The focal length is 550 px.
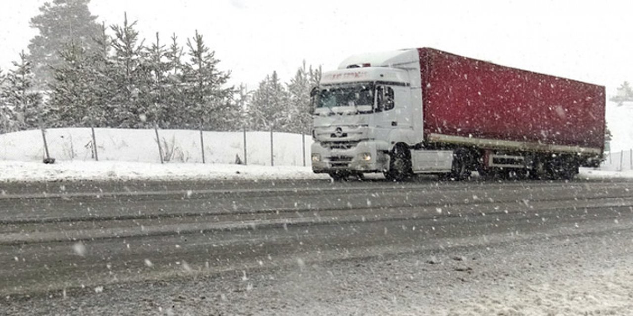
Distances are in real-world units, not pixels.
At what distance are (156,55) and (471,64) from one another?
28.4 meters

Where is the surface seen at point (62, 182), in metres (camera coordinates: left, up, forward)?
(6.31, -0.62, 13.55)

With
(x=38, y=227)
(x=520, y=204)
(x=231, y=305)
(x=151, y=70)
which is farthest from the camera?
(x=151, y=70)

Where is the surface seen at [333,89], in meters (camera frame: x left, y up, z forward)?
(-0.49, 1.99, 15.81)

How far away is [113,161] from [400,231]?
16.7m

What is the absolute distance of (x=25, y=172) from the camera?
16.1 m

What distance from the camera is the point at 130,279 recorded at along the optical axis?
14.1 ft

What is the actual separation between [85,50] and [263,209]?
5134 cm

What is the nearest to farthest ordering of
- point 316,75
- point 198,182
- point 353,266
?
point 353,266 → point 198,182 → point 316,75

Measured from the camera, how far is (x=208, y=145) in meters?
26.5

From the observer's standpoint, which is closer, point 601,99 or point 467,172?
point 467,172

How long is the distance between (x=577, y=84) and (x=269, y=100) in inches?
1979

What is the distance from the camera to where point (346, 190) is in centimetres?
1259

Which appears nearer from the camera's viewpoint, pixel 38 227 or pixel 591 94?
pixel 38 227

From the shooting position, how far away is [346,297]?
3924 mm

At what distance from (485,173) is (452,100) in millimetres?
3669

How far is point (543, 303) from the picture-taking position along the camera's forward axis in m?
3.87

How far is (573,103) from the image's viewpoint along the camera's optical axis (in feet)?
70.3

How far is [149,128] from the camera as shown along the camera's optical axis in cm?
3722

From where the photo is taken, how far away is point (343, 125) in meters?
15.4

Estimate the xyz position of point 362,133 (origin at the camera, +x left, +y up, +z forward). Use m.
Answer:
(-1.28, 0.68, 15.12)

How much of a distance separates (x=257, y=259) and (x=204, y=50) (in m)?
40.1

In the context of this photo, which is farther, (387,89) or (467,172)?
(467,172)
